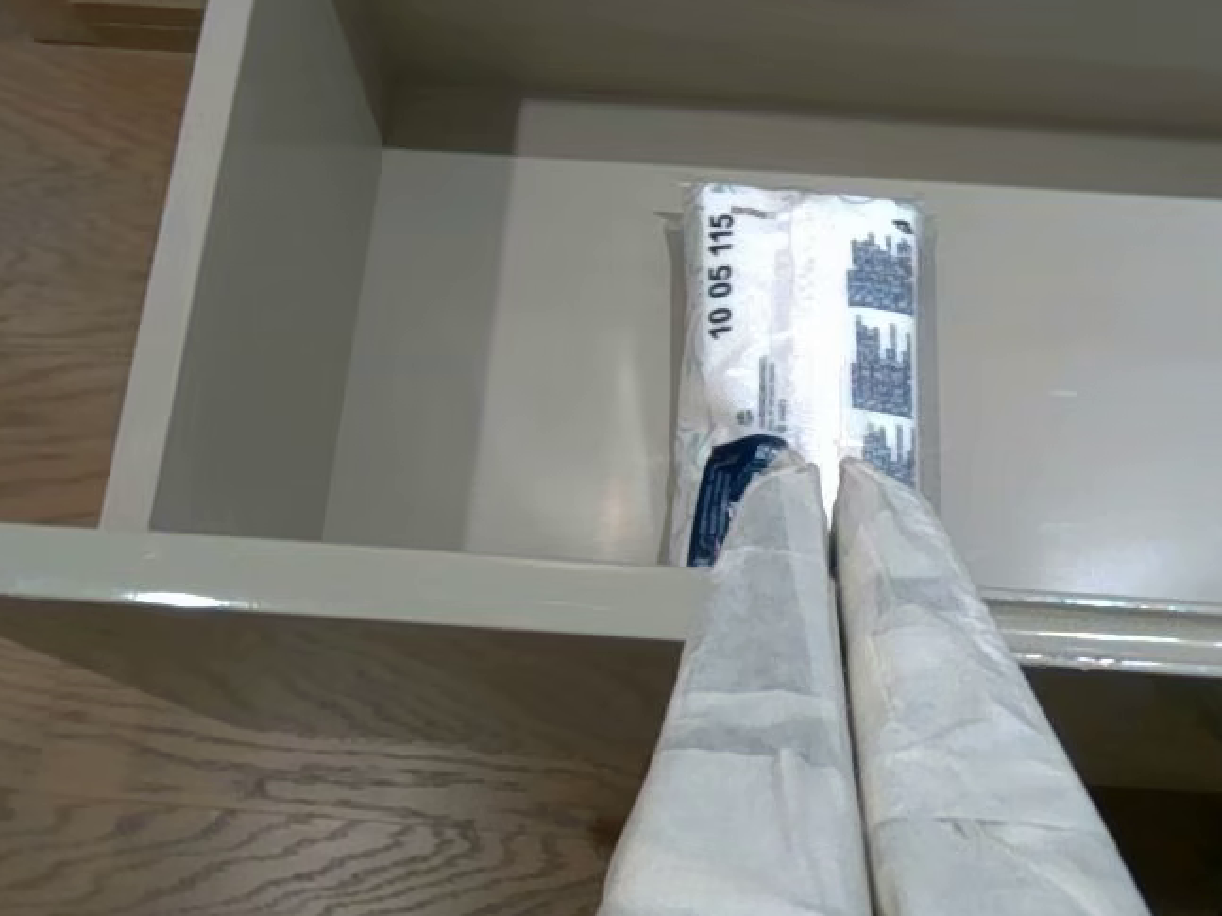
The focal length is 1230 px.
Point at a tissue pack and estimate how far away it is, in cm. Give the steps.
Position in the image: (797, 344)
Edges: (683, 372), (919, 385)
Size in pixels = √((919 - 683)² + (385 - 372)²) = 236 px
True size ≈ 9.8 cm
Distance = focal length · true size / size in pixels = 1230 · 9.8 / 236 = 51.1 cm
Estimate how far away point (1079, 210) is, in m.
0.58
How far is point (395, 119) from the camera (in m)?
0.58
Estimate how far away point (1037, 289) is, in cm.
56.4
